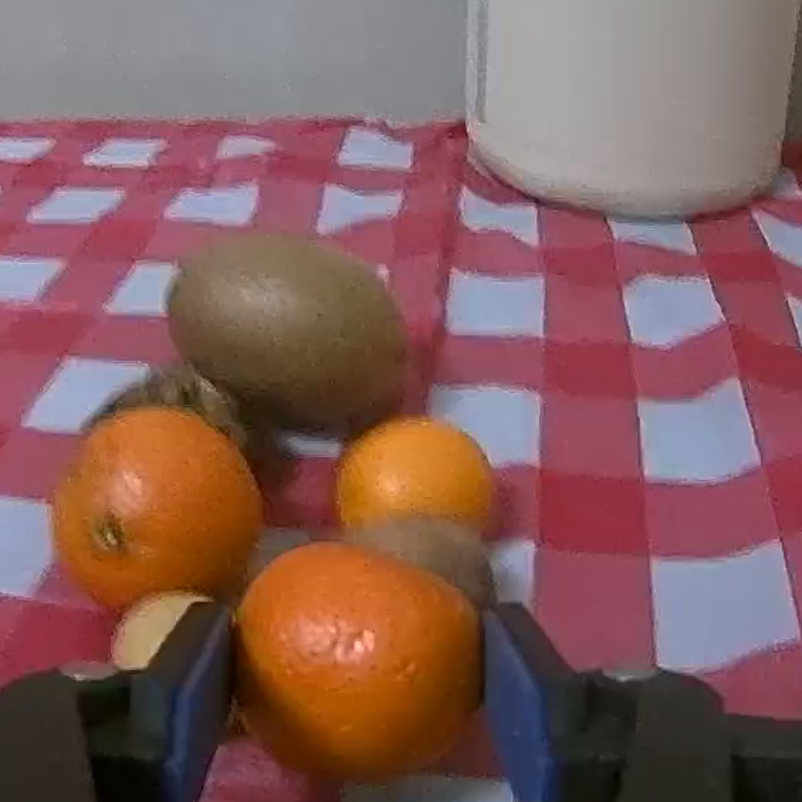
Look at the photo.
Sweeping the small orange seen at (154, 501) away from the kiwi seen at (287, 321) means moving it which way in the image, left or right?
Left
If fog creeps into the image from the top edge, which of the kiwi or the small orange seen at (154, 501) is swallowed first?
The kiwi
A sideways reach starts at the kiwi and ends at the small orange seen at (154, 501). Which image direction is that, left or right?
Left
